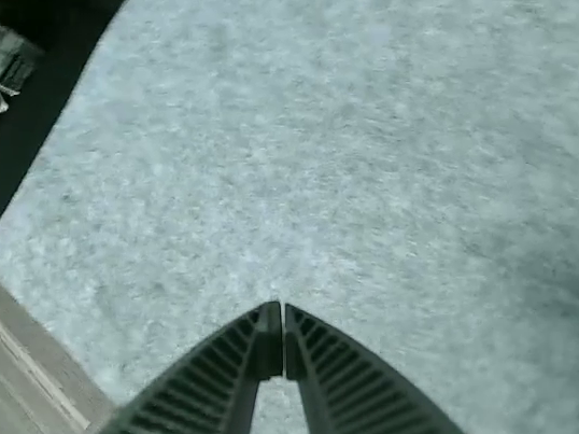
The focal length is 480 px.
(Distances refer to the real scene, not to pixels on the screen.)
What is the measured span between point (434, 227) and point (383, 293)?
0.044 meters

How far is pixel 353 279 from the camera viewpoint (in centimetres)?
26.7

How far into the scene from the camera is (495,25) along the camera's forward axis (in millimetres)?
264

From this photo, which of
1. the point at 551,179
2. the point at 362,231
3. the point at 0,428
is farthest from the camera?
the point at 0,428

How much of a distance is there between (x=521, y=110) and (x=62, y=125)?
1.042 feet

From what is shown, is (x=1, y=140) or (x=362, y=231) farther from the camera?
(x=1, y=140)

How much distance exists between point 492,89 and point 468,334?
12.9cm

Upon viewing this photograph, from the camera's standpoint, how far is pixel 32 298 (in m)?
0.353

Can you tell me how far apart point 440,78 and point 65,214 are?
272 millimetres

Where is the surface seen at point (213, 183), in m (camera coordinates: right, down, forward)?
(-0.049, -0.021, 0.315)

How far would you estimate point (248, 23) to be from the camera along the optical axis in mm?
330

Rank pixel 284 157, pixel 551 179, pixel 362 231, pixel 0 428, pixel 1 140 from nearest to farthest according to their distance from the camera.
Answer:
pixel 551 179
pixel 362 231
pixel 284 157
pixel 1 140
pixel 0 428

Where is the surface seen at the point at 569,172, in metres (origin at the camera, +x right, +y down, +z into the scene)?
(0.138, -0.022, 0.235)

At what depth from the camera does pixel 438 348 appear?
242mm

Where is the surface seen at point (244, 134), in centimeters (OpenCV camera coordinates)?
(-2.8, -5.3, 31.4)

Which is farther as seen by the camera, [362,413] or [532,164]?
[532,164]

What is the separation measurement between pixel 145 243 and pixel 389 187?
16.5 centimetres

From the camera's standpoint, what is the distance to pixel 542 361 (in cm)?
22.3

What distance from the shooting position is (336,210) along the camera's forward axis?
0.279 meters

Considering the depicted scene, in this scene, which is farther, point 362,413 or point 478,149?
point 478,149

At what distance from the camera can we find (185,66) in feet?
1.128

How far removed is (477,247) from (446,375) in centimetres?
6.7

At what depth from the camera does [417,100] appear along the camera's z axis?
10.76 inches
